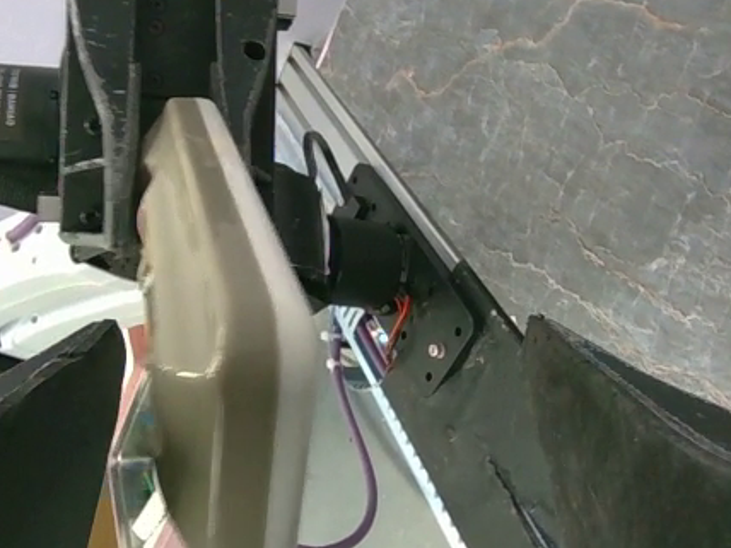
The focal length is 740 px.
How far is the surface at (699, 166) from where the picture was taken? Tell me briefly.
Around 35.5 centimetres.

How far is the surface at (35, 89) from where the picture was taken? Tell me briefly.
Around 30.4 centimetres.

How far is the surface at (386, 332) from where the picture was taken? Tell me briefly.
Around 53.2 centimetres.

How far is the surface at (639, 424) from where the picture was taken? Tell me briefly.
Around 9.6 centimetres.

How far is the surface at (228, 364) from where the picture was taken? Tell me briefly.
Around 9.6 centimetres.

